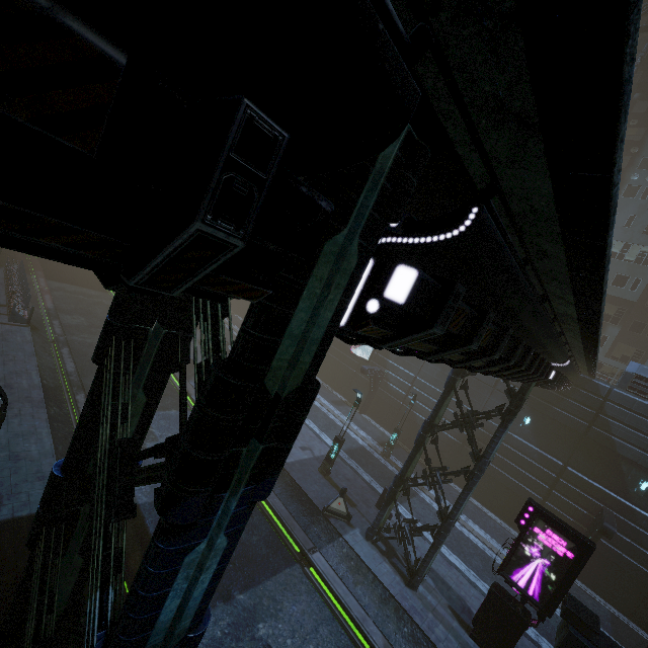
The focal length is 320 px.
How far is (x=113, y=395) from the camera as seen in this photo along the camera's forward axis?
13.2ft

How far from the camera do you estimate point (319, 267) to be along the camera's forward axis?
254cm

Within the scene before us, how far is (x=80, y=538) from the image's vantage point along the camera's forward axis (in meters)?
5.10

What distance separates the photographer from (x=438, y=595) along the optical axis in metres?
14.4

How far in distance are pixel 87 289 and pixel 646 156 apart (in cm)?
5989

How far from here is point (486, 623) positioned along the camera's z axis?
12.8m

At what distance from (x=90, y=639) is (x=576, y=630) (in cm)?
1525

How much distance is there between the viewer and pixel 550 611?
11789mm

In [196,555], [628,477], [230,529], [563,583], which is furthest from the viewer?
[628,477]

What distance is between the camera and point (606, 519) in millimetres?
18172

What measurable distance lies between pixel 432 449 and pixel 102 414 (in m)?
28.3

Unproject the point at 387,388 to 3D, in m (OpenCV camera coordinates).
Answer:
(6.08, 6.18, 31.14)

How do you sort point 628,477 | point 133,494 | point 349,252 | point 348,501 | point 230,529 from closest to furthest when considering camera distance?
1. point 349,252
2. point 230,529
3. point 133,494
4. point 348,501
5. point 628,477

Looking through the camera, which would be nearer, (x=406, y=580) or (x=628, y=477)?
(x=406, y=580)

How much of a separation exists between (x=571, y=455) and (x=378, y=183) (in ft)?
89.9

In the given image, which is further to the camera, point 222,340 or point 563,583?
point 563,583

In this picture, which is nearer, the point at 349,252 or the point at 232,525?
the point at 349,252

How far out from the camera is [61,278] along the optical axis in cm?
3425

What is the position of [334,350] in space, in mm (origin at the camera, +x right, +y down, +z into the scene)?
(1179, 2976, 35938)

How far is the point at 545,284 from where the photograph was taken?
5.44m

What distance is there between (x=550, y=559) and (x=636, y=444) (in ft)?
43.9

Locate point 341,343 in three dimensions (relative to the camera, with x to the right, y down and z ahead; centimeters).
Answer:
(194, 216, 3550)

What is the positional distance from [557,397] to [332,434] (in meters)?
16.2
